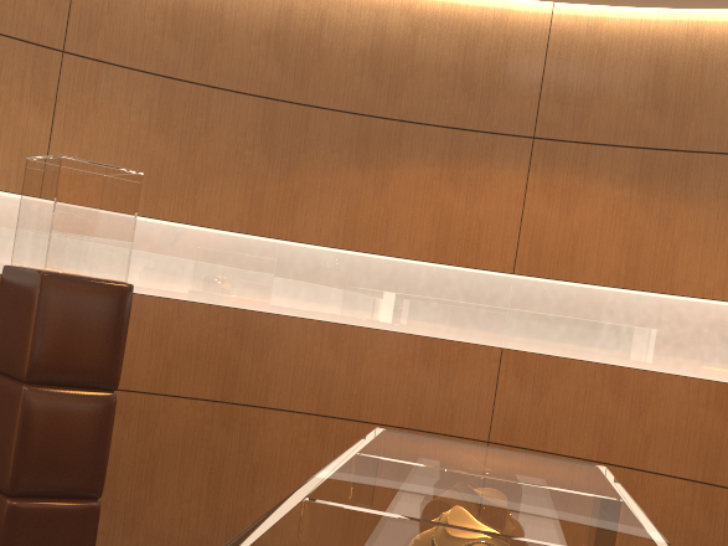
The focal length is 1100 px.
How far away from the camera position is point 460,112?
6106 mm

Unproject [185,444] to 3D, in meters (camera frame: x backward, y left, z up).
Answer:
(-5.83, 0.96, -0.92)

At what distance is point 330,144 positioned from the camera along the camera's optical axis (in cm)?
604

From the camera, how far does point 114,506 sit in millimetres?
5691

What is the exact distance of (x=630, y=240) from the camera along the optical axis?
5.92 metres

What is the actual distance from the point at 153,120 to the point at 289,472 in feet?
6.66

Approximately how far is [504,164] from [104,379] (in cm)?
254

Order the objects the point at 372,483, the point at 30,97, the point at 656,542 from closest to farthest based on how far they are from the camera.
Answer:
the point at 656,542
the point at 372,483
the point at 30,97

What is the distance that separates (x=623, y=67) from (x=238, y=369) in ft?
8.54

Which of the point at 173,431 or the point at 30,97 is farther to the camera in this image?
the point at 173,431

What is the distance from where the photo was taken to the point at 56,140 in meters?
5.44

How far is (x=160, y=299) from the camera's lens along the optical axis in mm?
5765

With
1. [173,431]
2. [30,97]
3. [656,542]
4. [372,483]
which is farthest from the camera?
[173,431]

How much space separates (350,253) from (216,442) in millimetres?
1261

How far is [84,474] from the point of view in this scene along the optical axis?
4.73 meters

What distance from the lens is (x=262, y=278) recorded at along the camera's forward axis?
596cm

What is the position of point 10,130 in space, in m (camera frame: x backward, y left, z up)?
(-5.29, 1.73, 0.70)

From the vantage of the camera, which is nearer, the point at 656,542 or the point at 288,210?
the point at 656,542

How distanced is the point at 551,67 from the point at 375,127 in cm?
100

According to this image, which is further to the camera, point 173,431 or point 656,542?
point 173,431

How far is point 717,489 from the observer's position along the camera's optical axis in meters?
5.63

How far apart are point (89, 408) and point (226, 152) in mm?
1762

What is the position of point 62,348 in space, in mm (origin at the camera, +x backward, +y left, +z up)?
(-4624, 1292, -321)
